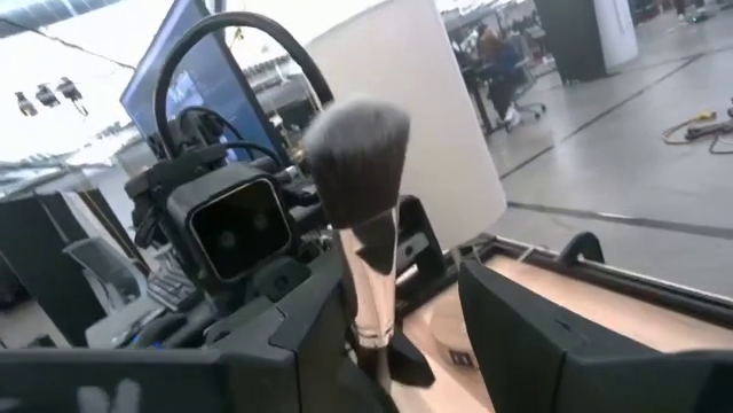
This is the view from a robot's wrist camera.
Input: Distance, please: fingertips to the silver ferrule at column 370, row 239.
Output: About 2.7 centimetres.
Input: How much should the hand move up or down, in its own frame, to line up with the makeup brush at column 337, row 142?
Output: 4.2 centimetres up.
Input: Where is the makeup brush at column 337, row 142 left-right relative to the gripper fingers, and how far?
Output: 1.6 centimetres to the left.
